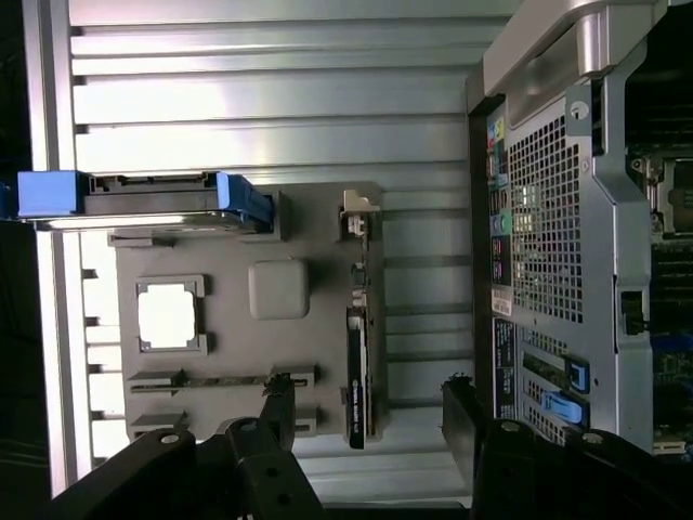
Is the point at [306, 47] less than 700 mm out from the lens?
yes
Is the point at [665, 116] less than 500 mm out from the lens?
yes
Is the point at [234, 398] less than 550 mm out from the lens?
yes
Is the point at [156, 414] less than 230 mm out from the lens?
no
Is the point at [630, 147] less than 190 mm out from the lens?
no
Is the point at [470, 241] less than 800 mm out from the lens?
yes
